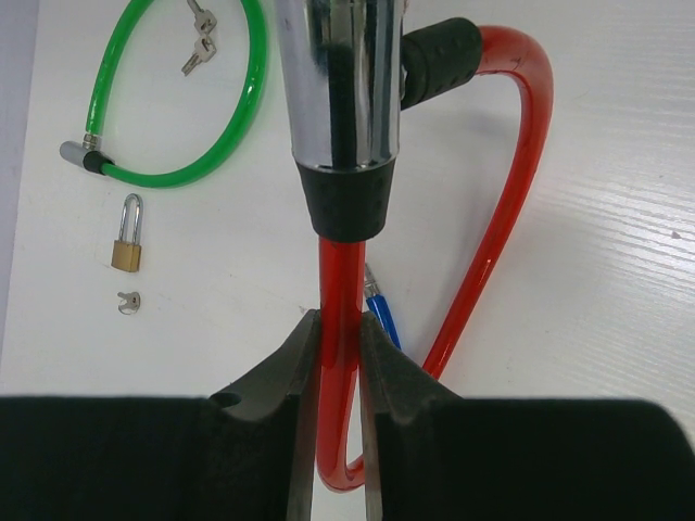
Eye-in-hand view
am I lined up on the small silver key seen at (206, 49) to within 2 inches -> No
